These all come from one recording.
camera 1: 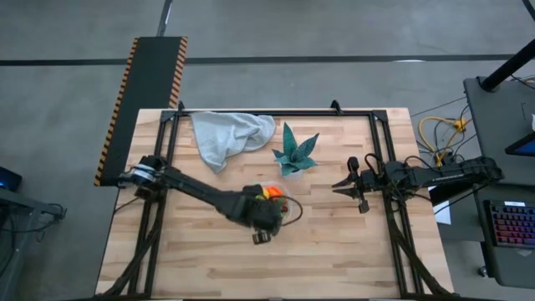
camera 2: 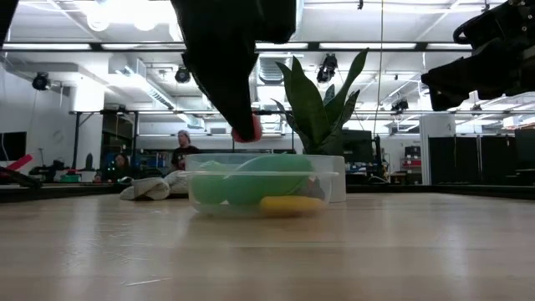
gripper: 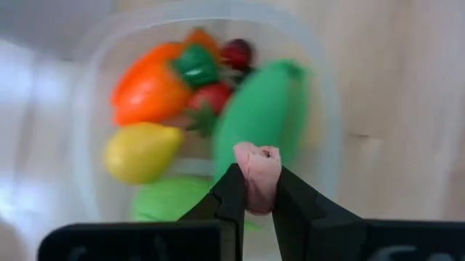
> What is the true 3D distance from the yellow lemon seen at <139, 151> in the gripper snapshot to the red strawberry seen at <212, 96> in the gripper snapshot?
about 7cm
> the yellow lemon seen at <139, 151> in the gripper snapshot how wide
about 6cm
